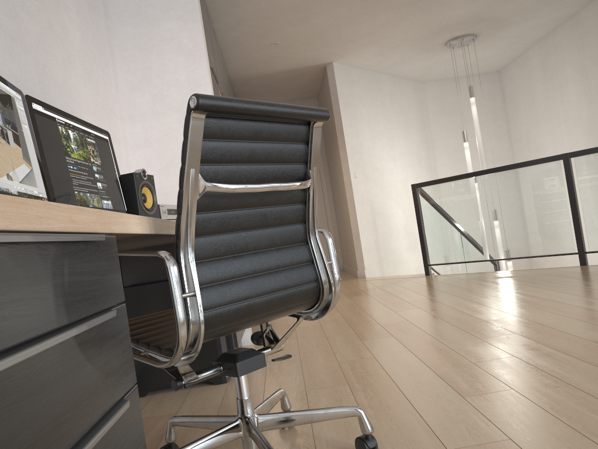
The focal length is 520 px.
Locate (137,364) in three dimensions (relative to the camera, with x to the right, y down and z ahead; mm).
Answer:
(-770, 667, 2468)

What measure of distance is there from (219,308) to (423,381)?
114 centimetres

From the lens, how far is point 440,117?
808 centimetres

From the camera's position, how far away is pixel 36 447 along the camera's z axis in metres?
0.58

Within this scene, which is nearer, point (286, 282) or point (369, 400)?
point (286, 282)

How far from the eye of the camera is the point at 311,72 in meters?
6.72

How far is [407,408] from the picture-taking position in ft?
5.89

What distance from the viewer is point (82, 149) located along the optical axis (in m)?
2.15

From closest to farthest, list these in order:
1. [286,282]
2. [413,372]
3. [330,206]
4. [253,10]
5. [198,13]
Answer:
[286,282] < [413,372] < [198,13] < [253,10] < [330,206]

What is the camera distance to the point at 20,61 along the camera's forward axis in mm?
2021

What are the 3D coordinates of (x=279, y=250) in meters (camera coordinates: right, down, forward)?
(-0.05, 0.07, 1.44)

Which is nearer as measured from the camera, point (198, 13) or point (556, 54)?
point (198, 13)

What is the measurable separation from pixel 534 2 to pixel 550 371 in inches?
190

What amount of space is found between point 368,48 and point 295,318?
3.59 meters

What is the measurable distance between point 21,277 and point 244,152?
0.76m

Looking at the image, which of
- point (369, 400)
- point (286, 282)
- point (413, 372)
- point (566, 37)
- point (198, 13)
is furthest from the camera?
point (566, 37)

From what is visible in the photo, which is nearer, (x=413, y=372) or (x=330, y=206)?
(x=413, y=372)

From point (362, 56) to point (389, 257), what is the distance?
8.43ft

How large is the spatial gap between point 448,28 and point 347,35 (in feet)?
3.97

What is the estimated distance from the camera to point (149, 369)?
247 centimetres

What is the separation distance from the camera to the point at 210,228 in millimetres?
1260

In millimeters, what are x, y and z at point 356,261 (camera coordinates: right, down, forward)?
(718, 456, 6464)

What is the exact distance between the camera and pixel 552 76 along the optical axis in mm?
6695
